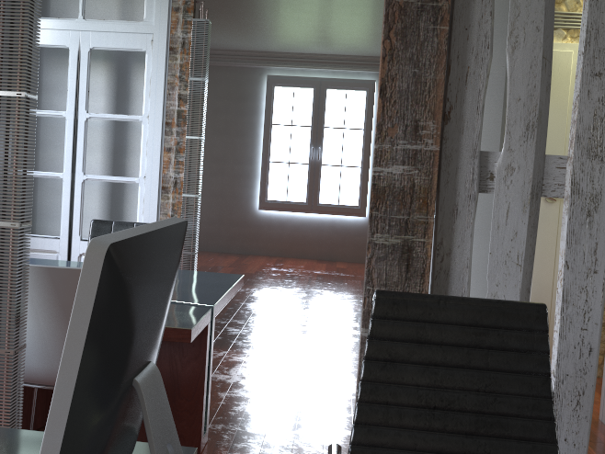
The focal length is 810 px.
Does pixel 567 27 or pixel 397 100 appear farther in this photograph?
pixel 567 27

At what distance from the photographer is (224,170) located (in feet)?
39.8

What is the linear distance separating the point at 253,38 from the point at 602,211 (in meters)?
8.82

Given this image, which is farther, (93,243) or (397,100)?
(397,100)

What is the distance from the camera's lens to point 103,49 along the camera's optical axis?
18.2 feet

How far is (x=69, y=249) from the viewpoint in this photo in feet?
18.5

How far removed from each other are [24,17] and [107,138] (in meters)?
3.59

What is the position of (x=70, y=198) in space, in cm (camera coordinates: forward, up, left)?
(562, 20, 163)

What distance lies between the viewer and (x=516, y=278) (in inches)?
92.2

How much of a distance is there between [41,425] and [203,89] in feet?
8.53

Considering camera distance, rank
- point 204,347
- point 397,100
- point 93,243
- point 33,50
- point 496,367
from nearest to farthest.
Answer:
point 93,243 < point 496,367 < point 397,100 < point 33,50 < point 204,347

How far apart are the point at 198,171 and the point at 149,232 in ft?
14.7

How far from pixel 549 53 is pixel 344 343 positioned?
4.27 metres

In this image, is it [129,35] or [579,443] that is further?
[129,35]

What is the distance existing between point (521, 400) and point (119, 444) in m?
1.16

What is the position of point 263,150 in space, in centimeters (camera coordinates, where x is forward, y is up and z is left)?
(1198, 113, 58)

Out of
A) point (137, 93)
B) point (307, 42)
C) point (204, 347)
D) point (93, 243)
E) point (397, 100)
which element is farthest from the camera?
point (307, 42)

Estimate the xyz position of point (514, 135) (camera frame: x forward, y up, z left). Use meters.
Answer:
(2.32, 0.26, -0.59)

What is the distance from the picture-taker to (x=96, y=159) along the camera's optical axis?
234 inches

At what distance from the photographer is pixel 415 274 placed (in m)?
2.31

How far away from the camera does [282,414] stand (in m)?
4.38

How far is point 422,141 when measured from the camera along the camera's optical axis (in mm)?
2286

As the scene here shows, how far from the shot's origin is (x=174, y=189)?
557 centimetres
